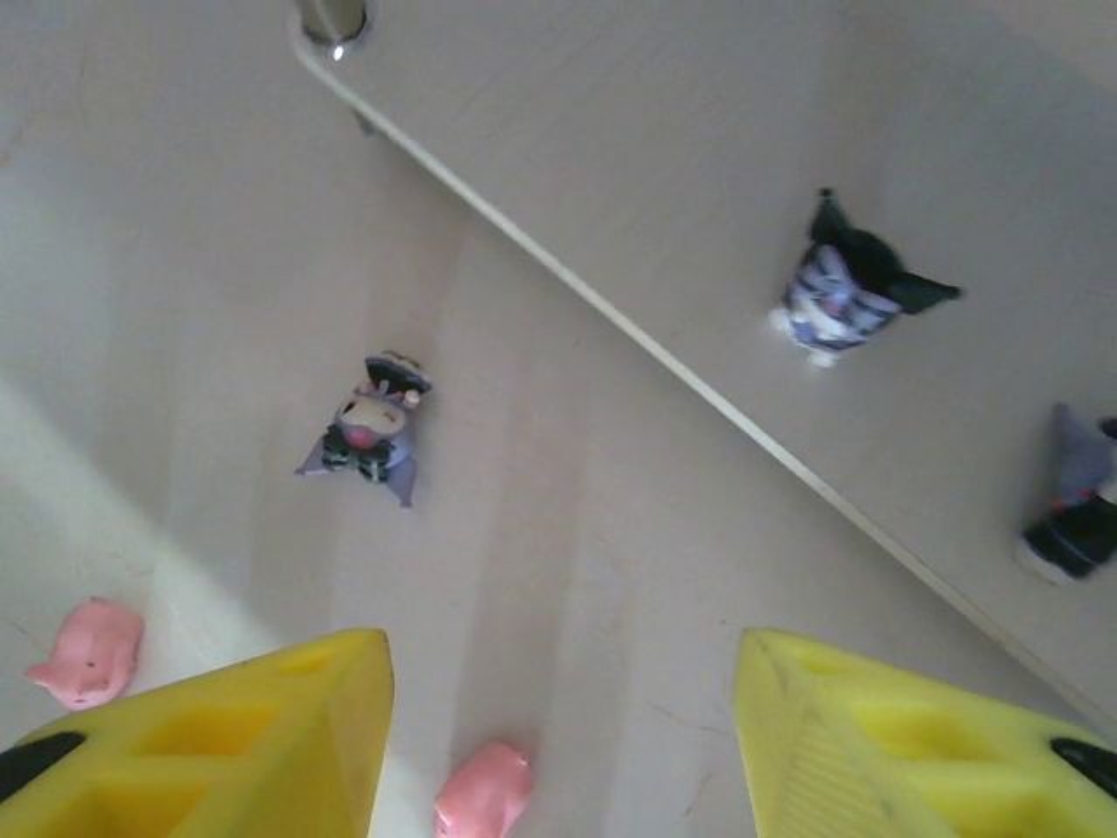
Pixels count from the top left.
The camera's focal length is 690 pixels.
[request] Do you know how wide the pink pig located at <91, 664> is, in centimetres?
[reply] 3 cm
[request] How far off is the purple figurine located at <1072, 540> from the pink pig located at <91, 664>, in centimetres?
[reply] 38 cm
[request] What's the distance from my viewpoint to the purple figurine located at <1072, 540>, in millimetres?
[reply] 225 mm
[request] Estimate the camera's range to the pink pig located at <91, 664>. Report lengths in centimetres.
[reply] 29 cm
